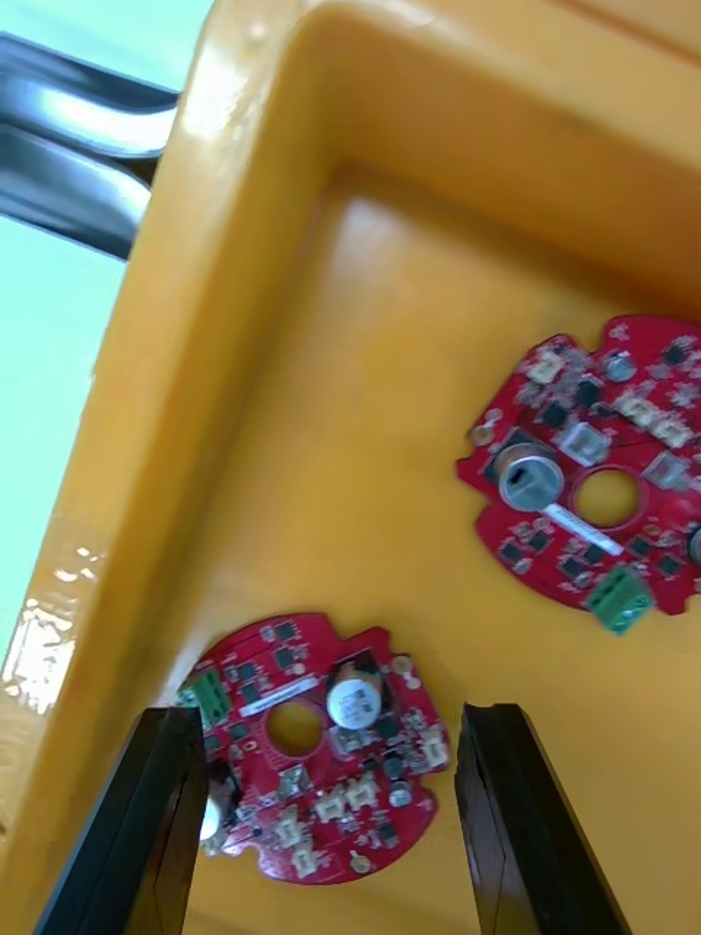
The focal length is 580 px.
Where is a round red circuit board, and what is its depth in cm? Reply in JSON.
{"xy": [313, 754], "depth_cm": 18.8}
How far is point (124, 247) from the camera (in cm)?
17.1
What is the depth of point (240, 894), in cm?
21.1
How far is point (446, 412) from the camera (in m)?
0.175
